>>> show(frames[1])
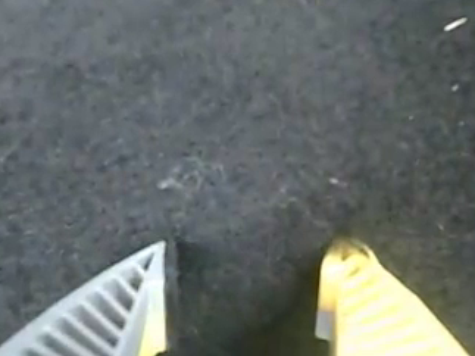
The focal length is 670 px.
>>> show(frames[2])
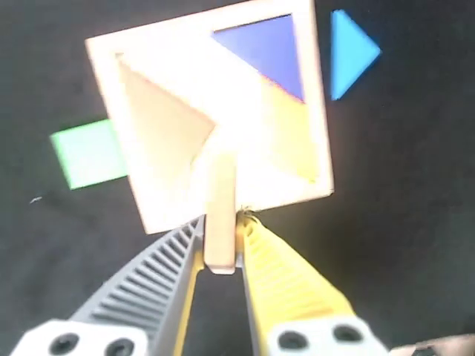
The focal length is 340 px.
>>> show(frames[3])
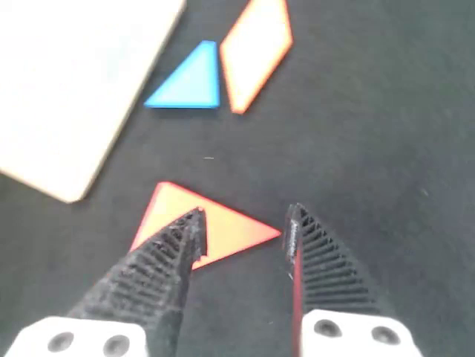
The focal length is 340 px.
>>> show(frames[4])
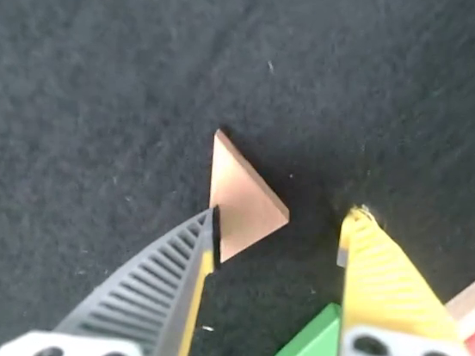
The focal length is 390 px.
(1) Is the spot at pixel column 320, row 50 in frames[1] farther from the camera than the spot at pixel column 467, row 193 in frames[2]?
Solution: no
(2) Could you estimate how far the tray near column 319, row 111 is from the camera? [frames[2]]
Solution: ~7.8 inches
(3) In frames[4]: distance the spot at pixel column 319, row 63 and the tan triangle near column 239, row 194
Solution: ~1.7 inches
